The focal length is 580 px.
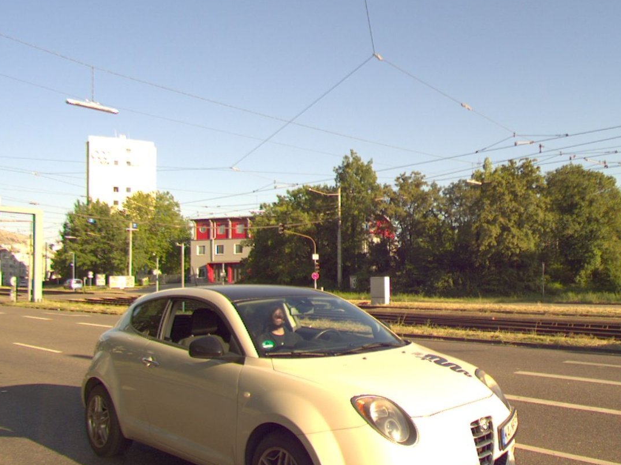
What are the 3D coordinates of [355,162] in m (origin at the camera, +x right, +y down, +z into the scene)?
(4.96, -7.22, 61.22)

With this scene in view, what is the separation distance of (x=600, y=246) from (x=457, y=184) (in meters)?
18.5

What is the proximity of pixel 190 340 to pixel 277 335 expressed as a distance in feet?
2.67

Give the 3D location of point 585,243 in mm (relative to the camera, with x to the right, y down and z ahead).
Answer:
(21925, 756, 43365)

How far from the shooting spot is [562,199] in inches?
1793

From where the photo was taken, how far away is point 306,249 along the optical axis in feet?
220

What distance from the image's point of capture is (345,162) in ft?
207

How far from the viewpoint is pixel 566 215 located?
45.2m

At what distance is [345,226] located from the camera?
62428 mm

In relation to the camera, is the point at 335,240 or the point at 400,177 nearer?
the point at 400,177

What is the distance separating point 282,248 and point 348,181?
47.0 feet

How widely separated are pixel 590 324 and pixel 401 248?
41.3 meters

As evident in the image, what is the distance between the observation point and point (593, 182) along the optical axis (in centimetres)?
4372

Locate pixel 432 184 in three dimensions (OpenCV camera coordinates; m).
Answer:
(12.85, -4.88, 59.38)

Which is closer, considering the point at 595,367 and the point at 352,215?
the point at 595,367

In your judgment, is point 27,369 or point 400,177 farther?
point 400,177

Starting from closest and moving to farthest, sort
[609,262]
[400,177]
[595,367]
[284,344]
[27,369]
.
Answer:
[284,344], [595,367], [27,369], [609,262], [400,177]

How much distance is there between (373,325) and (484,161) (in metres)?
47.3

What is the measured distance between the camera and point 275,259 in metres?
70.8

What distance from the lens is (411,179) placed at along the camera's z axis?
56.0 meters

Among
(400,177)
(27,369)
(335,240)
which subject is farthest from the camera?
(335,240)

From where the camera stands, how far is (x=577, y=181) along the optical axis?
4444 cm

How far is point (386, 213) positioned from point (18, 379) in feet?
151
